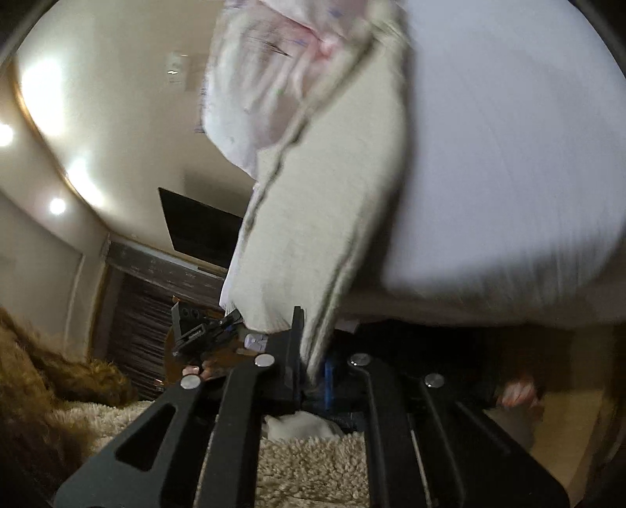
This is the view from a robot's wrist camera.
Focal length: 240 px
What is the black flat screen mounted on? The pale wall
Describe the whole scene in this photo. The view is tilted sideways and shows an indoor room with pale walls and bright round ceiling lights. A beige cloth with a dark seam hangs in front of the gripper, next to a large pale lavender-white fabric surface. A dark flat screen is on the wall, and fluffy beige and brown material fills the lower left.
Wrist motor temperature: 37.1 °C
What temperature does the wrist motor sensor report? 37.1 °C
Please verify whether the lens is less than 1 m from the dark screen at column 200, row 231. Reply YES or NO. NO
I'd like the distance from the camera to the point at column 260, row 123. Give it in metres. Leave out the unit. 0.54
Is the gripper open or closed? The gripper looks partly open, with the beige cloth near its fingertips.
